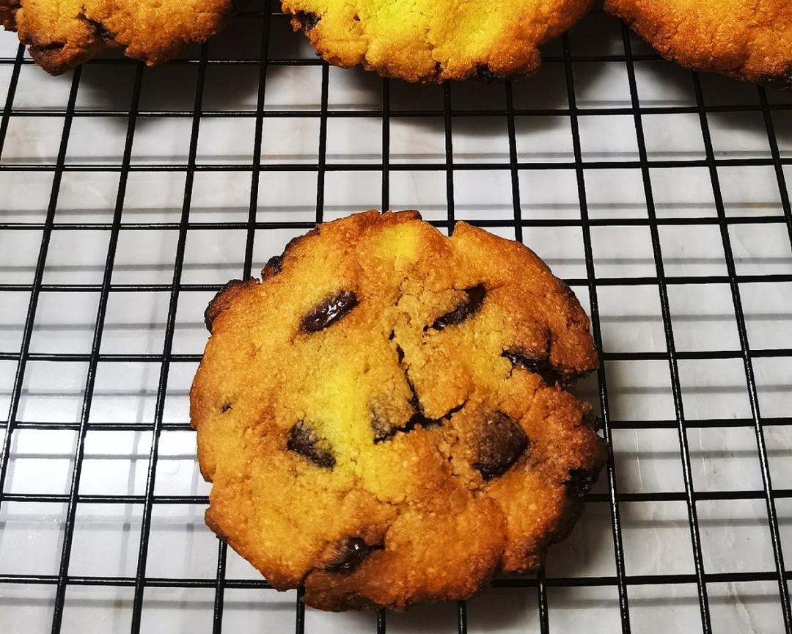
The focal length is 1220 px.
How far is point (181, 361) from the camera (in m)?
0.283
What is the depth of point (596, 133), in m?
0.312
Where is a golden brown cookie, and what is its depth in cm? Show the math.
Pixel: (396, 412)
Endpoints: (206, 478), (592, 345)
Size in the image = √((592 - 206)² + (478 - 345)²) = 408 px
True size ≈ 8.4 cm
Distance = focal length · true size / size in the image = 1220 · 8.4 / 408 = 25.1 cm
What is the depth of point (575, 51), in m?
0.313
